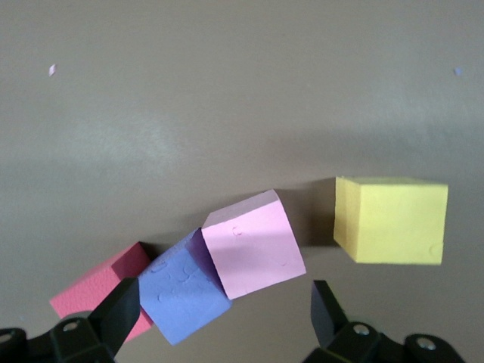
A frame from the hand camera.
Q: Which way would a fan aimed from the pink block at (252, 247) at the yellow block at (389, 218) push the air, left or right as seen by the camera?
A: right
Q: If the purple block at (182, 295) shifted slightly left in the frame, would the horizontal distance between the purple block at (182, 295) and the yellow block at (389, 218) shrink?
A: no
